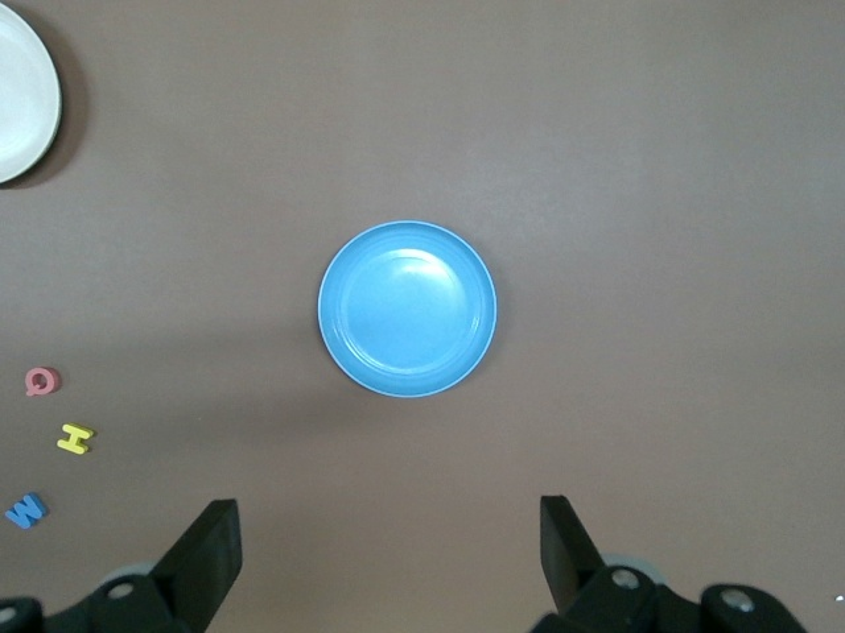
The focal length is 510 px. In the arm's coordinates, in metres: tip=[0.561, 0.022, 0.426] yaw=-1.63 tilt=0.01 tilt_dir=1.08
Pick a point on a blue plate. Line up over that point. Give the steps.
Blue plate: at (405, 309)
Going straight down, the gripper lands at: (416, 329)
Error right in the image ≈ -0.012 m
Error up in the image ≈ 0.023 m
Image right, in the arm's axes = (cos(yaw), sin(yaw)) = (cos(-1.63), sin(-1.63)) = (-0.059, -0.998)
Image up, in the arm's axes = (-sin(yaw), cos(yaw)) = (0.998, -0.059)
Move = error right · image right + error up · image up = -0.012 · (-0.059, -0.998) + 0.023 · (0.998, -0.059) = (0.024, 0.011) m
Goal = tip + move = (0.561, 0.022) + (0.024, 0.011) = (0.585, 0.033) m
Length of the move = √(0.024² + 0.011²) = 0.026 m
Lined up before the move (within 0.02 m)? 0.026 ≥ 0.02, so no
